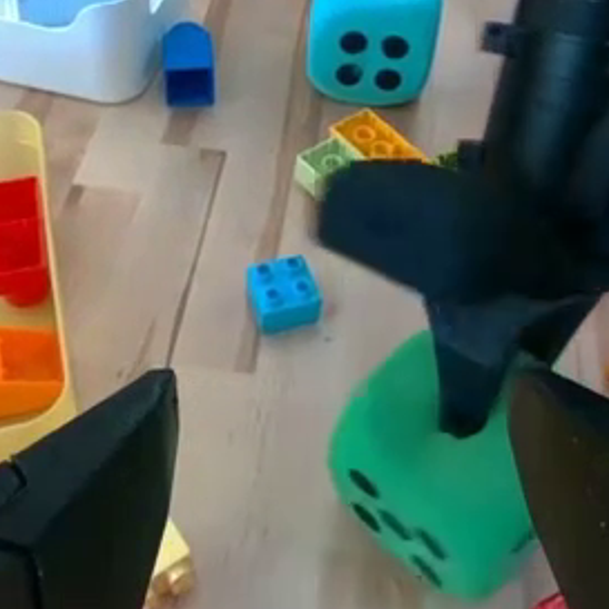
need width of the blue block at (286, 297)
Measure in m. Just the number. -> 0.03
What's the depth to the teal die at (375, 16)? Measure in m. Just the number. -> 0.44
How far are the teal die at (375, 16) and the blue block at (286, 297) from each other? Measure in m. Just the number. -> 0.19
